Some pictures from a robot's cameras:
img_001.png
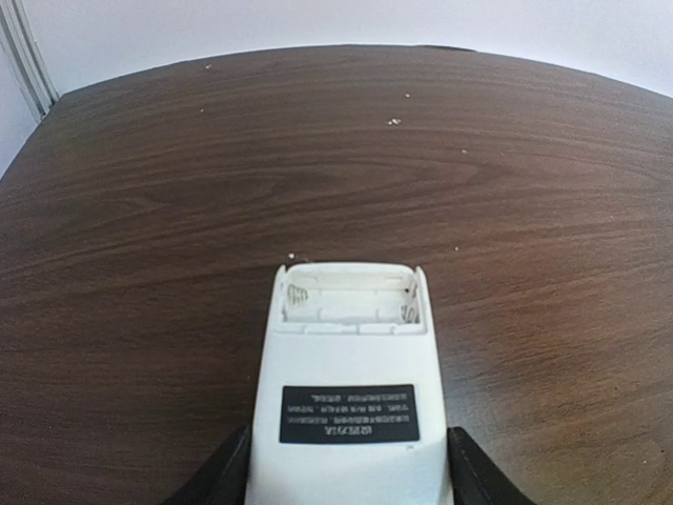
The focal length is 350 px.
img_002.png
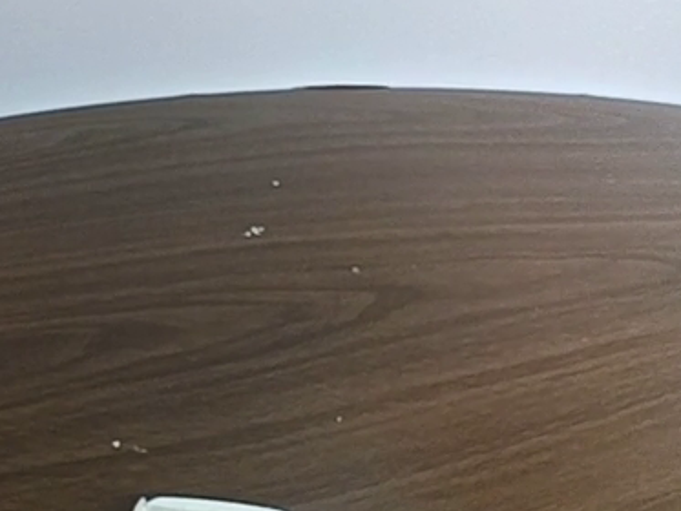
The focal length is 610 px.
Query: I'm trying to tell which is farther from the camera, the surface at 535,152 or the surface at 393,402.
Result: the surface at 535,152
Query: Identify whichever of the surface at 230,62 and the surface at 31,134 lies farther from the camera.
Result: the surface at 230,62
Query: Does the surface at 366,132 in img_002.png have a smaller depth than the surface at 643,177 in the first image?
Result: nope
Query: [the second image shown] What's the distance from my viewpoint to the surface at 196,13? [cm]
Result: 42.3 centimetres
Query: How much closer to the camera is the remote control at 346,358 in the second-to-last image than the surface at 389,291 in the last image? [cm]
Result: 19.6 centimetres
